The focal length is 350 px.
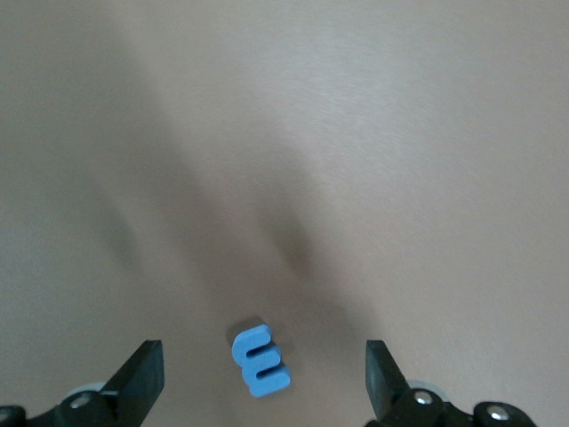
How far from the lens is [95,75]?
0.175 meters

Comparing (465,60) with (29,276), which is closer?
(465,60)

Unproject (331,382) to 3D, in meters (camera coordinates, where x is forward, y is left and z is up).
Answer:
(0.197, -0.025, -0.095)

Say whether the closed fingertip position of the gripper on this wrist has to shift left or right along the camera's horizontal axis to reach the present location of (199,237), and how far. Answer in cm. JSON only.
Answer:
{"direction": "left", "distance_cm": 3.7}

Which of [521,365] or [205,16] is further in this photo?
[521,365]

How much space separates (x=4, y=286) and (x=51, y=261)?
32 millimetres

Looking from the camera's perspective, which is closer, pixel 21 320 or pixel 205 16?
pixel 205 16

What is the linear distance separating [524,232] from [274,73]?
0.507 feet

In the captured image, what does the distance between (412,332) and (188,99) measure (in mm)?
174

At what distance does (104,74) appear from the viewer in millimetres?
175

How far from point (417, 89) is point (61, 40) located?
0.181m

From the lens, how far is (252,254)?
7.37 inches

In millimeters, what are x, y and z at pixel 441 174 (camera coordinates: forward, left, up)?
(177, -80, 22)

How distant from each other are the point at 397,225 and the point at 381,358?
0.247 ft

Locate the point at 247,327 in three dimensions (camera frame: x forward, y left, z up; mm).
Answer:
(194, 22, -62)

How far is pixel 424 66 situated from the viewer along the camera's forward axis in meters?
0.170

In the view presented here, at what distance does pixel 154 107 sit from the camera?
0.177 m

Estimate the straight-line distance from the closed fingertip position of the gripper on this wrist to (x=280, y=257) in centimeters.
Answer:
4.7

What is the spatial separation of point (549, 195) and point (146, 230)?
0.214m

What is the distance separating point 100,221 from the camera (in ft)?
0.612

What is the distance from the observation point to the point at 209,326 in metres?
0.194

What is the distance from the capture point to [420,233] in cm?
18.3

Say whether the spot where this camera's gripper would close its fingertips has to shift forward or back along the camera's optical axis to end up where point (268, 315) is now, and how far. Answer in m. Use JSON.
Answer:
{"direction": "forward", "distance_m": 0.028}

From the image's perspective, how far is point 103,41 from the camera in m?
0.172

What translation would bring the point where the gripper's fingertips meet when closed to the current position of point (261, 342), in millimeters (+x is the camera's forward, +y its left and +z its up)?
(26, 4, -7)
